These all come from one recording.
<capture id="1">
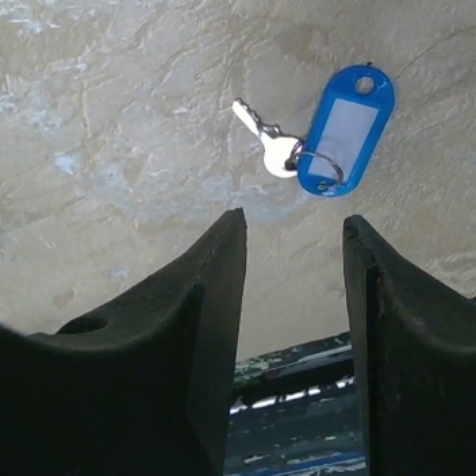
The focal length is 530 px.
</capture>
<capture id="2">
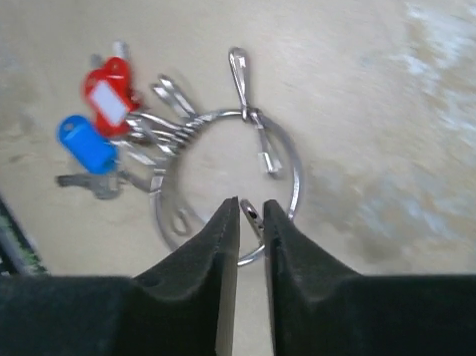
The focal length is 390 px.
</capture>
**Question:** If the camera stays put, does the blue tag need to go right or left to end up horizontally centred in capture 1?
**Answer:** left

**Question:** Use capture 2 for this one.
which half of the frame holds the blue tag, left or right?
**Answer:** left

